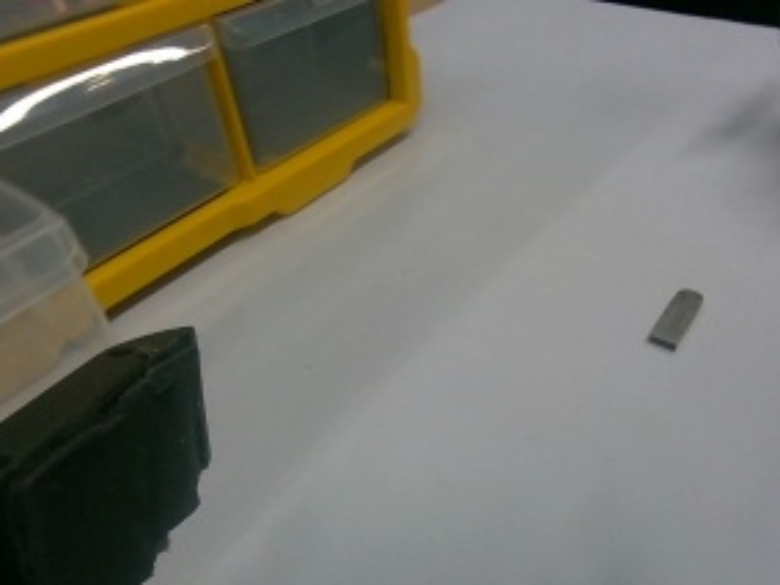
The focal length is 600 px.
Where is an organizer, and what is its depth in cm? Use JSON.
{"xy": [105, 138], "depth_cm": 25.1}
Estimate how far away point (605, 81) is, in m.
0.45
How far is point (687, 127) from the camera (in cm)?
39.5
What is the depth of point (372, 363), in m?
0.26
